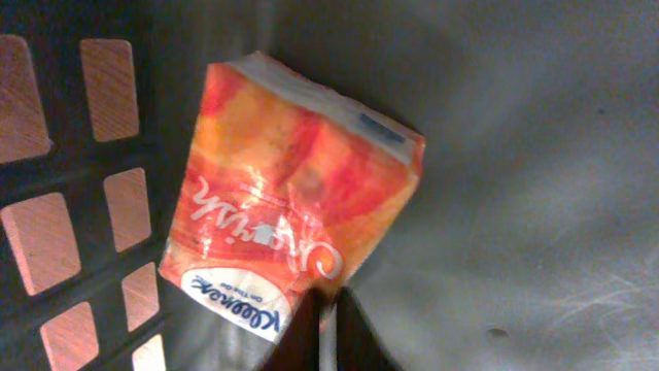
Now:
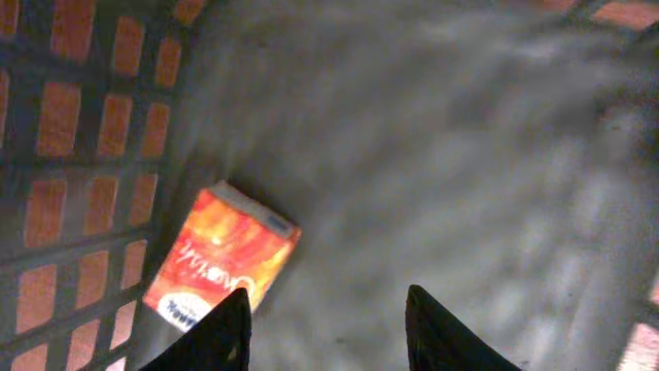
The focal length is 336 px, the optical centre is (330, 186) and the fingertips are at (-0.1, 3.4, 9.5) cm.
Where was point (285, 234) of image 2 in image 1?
[404, 154]
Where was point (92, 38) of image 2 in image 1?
out of view
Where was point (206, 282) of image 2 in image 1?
[254, 250]
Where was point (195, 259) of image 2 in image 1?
[223, 212]
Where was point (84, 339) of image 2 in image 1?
[74, 331]
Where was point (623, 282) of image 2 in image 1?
out of view
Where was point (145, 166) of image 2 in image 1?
[92, 20]
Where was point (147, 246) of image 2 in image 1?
[147, 179]
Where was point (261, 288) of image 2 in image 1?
[356, 261]
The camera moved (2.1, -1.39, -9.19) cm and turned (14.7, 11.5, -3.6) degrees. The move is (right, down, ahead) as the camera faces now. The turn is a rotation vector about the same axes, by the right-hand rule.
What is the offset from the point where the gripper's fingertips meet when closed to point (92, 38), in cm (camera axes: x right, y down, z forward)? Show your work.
In image 1: out of view, so can't triangulate
Depth by eye ≈ 12.7 cm
Right of the camera ≈ -9.2 cm
Down from the camera ≈ -5.7 cm
From the fingertips = (right, down, depth) − fingertips = (-9.2, -5.7, 12.7) − (-0.1, 3.4, 9.5) = (-9.1, -9.1, 3.2) cm
Between the fingers? no
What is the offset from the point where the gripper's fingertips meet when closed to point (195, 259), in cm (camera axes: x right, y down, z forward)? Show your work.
In image 1: (223, 212)
Lens distortion: small
Corrected for the turn = (223, 212) rotated by (-14.7, -11.5, 3.6) degrees = (129, 299)
Shift in x = 129 − 195 = -66 px
Pixels from centre = 129 − 330 = -201 px
Depth = (focal length × move right − pixels from centre × move ahead) ÷ shift = (336 × 2.1 − (-201) × (-9.19)) ÷ (-66) = (705.6 − 1847.19) ÷ (-66) = -1141.59 ÷ (-66) = 17.3 cm
Right of the camera = (x − centre x) × depth ÷ focal length = (195 − 330) × 17.3 ÷ 336 = -7.0 cm
Down from the camera = (y − centre y) × depth ÷ focal length = (259 − 186) × 17.3 ÷ 336 = 3.8 cm
From the fingertips = (right, down, depth) − fingertips = (-7.0, 3.8, 17.3) − (-0.1, 3.4, 9.5) = (-6.9, 0.4, 7.8) cm
Between the fingers? no
